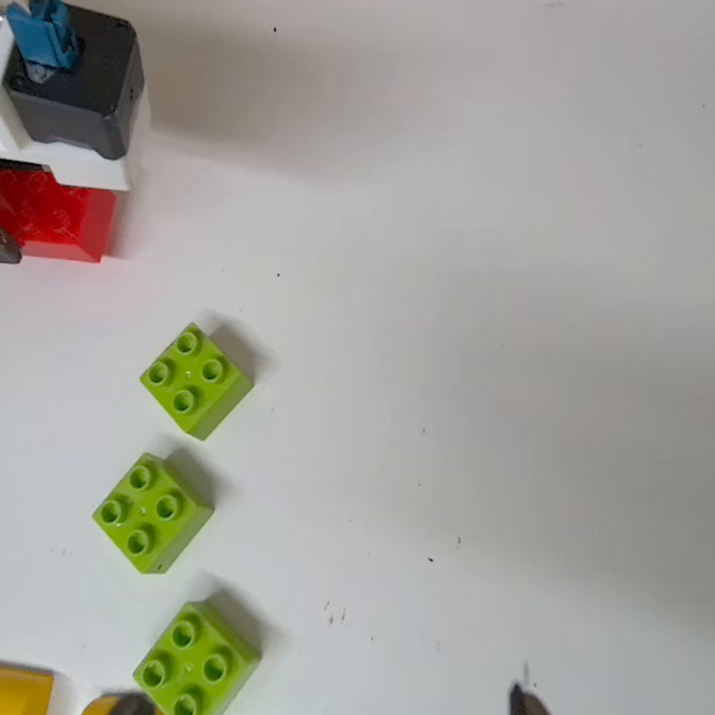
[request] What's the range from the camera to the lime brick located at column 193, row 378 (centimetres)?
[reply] The lime brick located at column 193, row 378 sits about 27.3 cm away.
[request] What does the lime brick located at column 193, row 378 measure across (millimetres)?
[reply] Roughly 36 mm.
